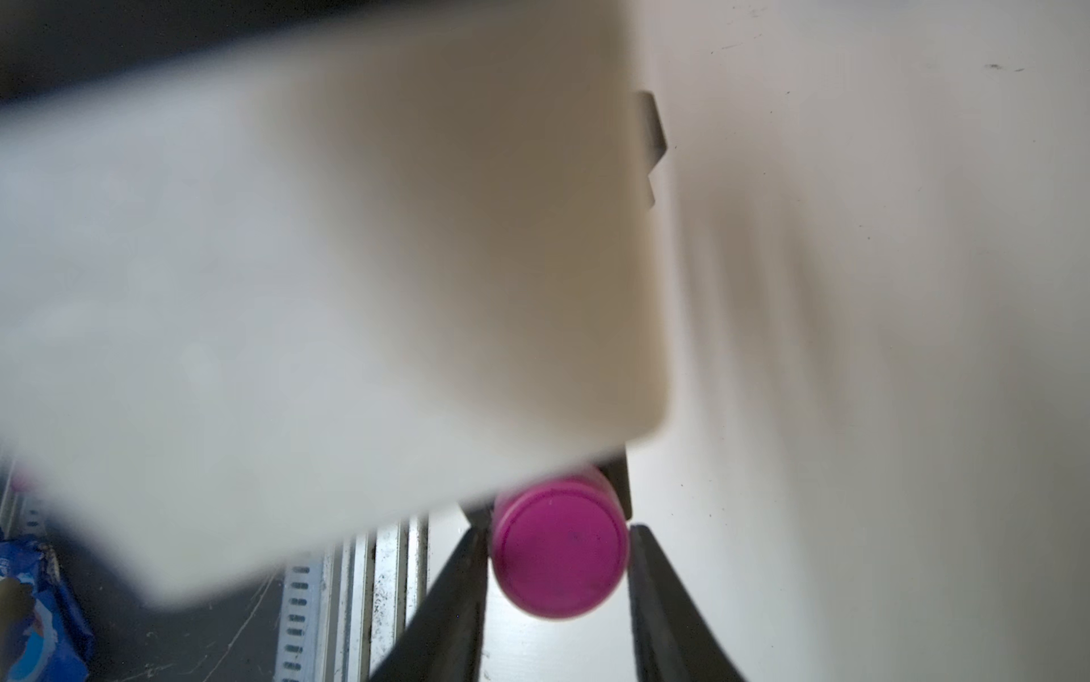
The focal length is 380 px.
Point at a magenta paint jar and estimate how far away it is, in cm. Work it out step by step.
Position in the image: (558, 524)
Edge pixels: (494, 569), (626, 528)
Span in the image = √((626 - 494)² + (569 - 528)²) = 138 px
Actual span ≈ 3.3 cm
Distance from the camera = focal length × actual span / span in the image = 380 × 3.3 / 138 = 9.1 cm
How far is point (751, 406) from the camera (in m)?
0.251
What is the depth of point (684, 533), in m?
0.248
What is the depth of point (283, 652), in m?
0.306
